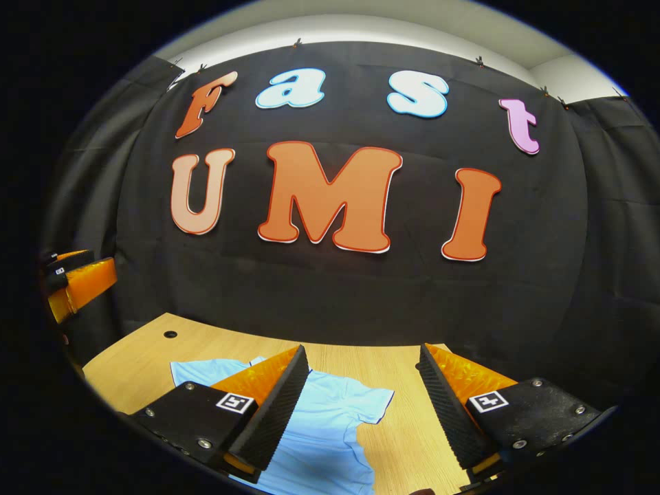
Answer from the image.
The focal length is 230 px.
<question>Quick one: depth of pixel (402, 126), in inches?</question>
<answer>Pixel (402, 126) sits about 18.4 inches away.</answer>
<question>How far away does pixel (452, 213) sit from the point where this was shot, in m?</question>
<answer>Close to 0.508 meters.</answer>
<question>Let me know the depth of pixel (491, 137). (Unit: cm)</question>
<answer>That's 43.7 centimeters.</answer>
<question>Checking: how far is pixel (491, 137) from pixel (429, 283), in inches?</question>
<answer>Around 21.2 inches.</answer>
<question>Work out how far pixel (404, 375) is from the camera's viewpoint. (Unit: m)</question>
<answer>It's about 0.468 meters away.</answer>
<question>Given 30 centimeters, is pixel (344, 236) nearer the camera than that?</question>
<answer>No.</answer>
